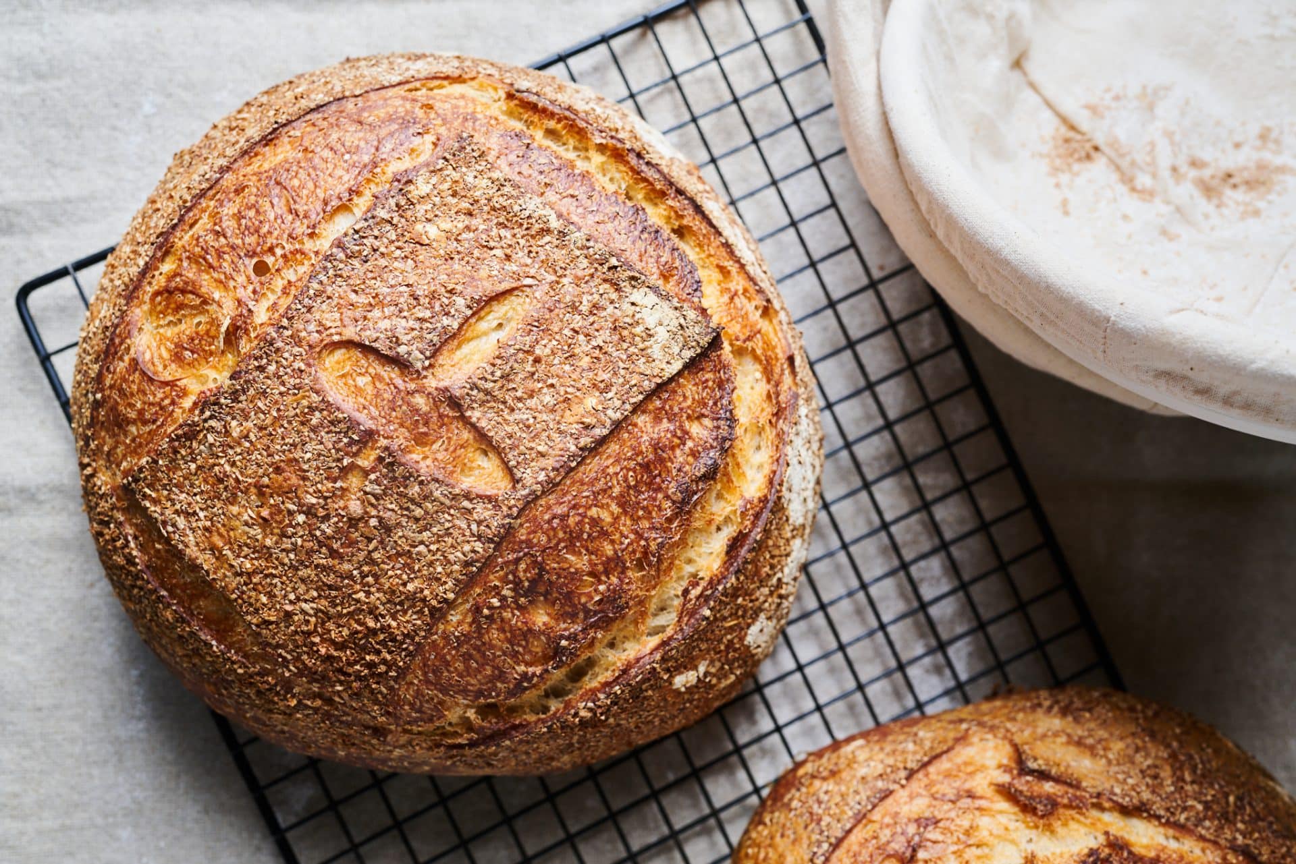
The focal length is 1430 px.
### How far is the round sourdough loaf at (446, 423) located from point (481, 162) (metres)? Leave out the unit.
0.080

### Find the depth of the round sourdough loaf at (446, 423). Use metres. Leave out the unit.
0.425

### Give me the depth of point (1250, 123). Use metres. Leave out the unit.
0.516

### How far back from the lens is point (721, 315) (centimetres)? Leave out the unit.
44.7

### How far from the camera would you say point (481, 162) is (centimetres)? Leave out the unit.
43.3

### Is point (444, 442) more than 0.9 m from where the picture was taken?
no

